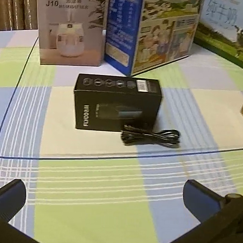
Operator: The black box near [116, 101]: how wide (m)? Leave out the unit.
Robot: 0.088
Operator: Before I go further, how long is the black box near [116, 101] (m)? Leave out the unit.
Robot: 0.126
